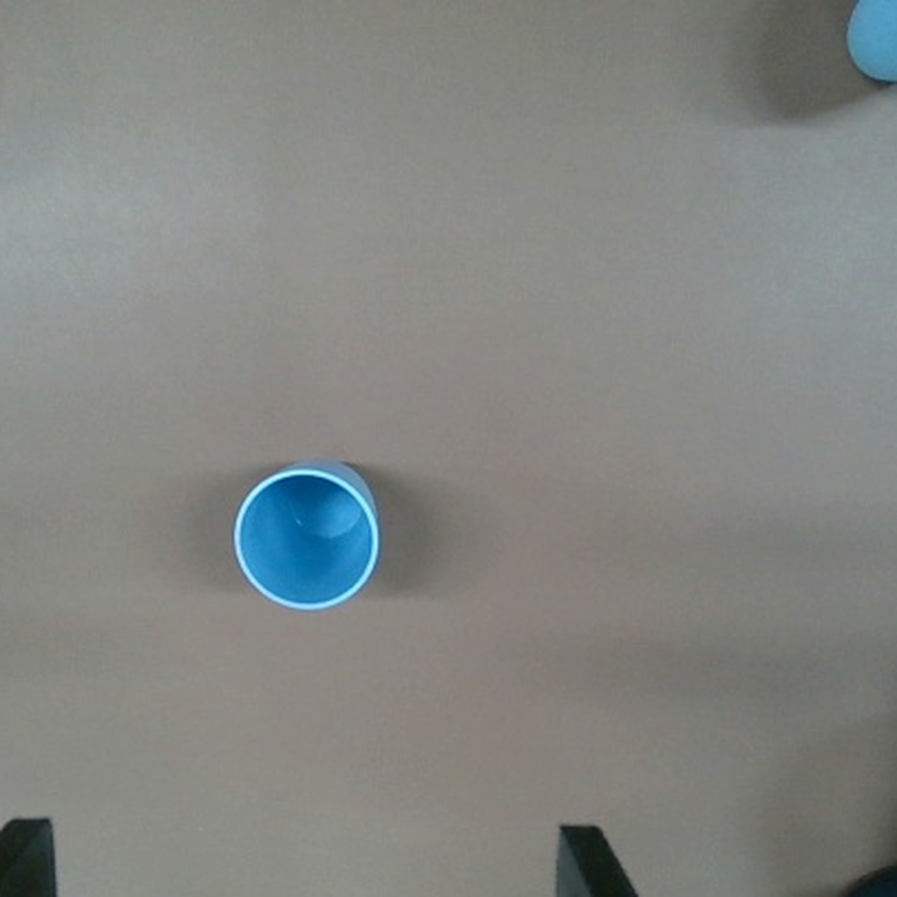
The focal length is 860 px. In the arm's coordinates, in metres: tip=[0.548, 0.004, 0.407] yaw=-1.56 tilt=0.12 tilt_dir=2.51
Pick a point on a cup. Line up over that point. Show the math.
Cup: at (308, 524)
Going straight down, the gripper lands at: (392, 492)
Error right in the image ≈ -0.056 m
Error up in the image ≈ -0.022 m
Image right, in the arm's axes = (cos(yaw), sin(yaw)) = (cos(-1.56), sin(-1.56)) = (0.011, -1.000)
Image up, in the arm's axes = (-sin(yaw), cos(yaw)) = (1.000, 0.011)
Move = error right · image right + error up · image up = -0.056 · (0.011, -1.000) + (-0.022) · (1.000, 0.011) = (-0.023, 0.056) m
New position = tip + move = (0.548, 0.004) + (-0.023, 0.056) = (0.525, 0.060) m
Distance to move = √((-0.023)² + 0.056²) = 0.061 m
Lined up to begin with (within 0.02 m)? 0.061 ≥ 0.02, so no
